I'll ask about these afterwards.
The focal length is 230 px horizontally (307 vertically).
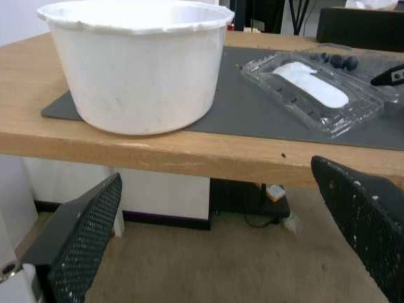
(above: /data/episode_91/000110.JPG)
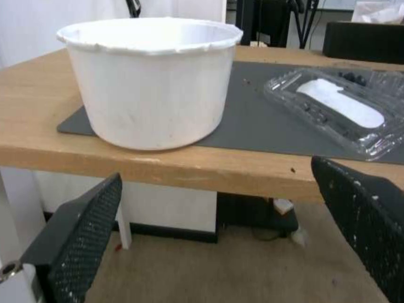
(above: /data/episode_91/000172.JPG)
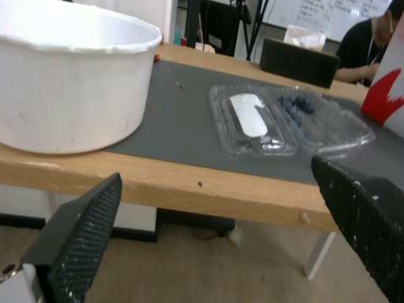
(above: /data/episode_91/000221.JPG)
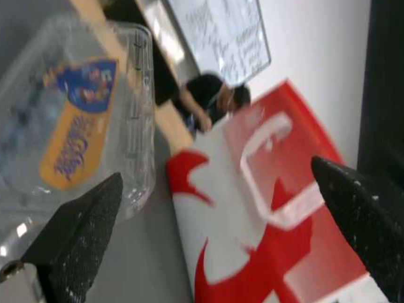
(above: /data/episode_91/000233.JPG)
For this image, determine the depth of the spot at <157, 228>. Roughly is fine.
Approximately 362 millimeters.

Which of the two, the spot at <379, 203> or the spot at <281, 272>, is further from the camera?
The spot at <281, 272>.

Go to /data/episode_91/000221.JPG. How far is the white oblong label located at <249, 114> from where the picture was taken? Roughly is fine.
Approximately 347 millimeters.

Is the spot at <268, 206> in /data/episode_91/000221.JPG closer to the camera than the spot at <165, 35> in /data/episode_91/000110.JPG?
No.

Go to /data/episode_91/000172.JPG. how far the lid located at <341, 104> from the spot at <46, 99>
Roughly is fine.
Approximately 452 millimeters.

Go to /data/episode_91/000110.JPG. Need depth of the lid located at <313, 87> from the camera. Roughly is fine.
Approximately 317 millimeters.

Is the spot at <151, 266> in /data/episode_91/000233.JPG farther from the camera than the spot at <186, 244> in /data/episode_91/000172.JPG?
No.

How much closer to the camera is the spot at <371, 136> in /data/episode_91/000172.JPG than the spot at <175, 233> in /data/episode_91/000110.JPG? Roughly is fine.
869 millimeters.

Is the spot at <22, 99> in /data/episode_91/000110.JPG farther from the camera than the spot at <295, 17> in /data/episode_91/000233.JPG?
No.

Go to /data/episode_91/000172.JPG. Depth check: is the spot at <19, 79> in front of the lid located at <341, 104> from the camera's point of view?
No.

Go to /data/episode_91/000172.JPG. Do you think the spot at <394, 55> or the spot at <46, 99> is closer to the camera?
The spot at <46, 99>.

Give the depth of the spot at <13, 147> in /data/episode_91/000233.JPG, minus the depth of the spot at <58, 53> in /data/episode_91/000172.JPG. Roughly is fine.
-444 millimeters.

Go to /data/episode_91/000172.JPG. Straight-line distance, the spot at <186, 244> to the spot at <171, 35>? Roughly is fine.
Approximately 922 millimeters.

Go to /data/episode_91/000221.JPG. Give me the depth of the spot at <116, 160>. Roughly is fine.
Approximately 241 millimeters.

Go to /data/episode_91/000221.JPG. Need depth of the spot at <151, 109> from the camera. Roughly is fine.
Approximately 353 millimeters.

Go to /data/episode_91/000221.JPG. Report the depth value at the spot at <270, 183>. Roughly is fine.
Approximately 271 millimeters.

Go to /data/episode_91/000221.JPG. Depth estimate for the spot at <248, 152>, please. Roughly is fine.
Approximately 304 millimeters.

